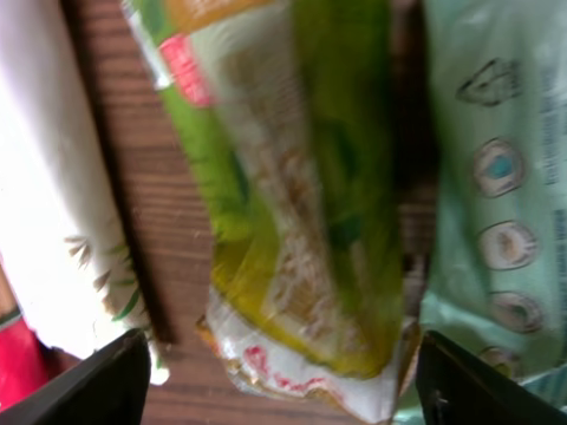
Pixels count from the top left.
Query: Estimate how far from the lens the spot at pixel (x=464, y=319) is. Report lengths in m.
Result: 0.104 m
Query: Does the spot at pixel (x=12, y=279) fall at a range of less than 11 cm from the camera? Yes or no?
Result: no
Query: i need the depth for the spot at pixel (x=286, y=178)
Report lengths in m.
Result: 0.073 m
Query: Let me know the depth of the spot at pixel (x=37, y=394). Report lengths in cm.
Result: 6.3 cm
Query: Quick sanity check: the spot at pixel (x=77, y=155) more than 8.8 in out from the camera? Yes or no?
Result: no
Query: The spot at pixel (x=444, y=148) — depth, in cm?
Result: 8.6 cm
